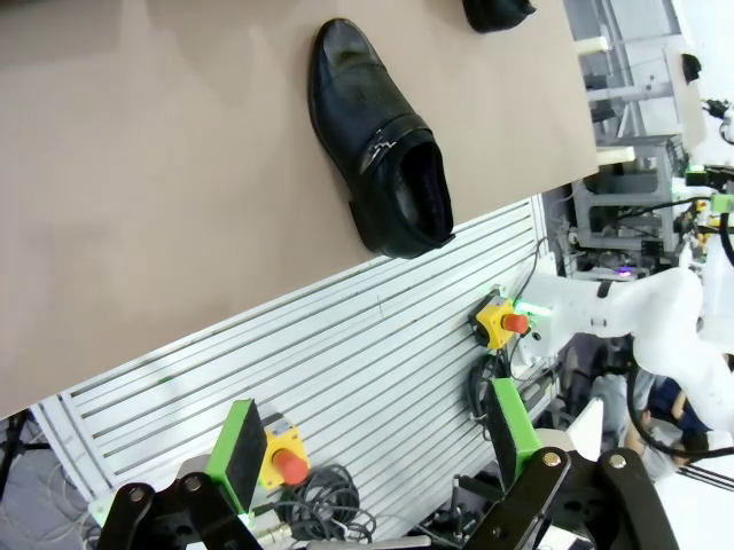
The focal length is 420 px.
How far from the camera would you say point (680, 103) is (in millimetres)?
1641

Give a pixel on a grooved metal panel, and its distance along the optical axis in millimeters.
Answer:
(345, 368), 643 millimeters

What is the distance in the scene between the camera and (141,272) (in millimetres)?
326

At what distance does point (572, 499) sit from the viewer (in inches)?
3.38

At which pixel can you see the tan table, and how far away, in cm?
[150, 196], 32.4 cm

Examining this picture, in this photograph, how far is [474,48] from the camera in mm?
559

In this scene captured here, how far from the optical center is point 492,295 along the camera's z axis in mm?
842

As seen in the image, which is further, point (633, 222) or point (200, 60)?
point (633, 222)

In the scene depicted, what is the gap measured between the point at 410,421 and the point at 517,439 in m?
0.673

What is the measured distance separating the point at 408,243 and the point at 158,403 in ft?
1.217

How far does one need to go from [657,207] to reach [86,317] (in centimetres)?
255.8

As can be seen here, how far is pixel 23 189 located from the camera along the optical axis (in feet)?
0.823

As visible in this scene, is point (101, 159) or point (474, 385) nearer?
point (101, 159)

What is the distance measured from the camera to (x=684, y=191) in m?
1.827

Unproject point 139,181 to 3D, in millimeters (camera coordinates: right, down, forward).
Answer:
(-203, -87, 316)

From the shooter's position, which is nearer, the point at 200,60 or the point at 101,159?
the point at 101,159

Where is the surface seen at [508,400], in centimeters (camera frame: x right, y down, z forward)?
(4.2, 3.7, 12.2)

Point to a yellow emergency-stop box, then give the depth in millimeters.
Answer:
(502,324), 775 millimeters

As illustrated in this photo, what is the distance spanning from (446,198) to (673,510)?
2839 mm

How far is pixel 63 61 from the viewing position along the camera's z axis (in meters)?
0.253

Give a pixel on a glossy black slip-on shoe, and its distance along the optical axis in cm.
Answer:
(379, 136), 38.0 cm
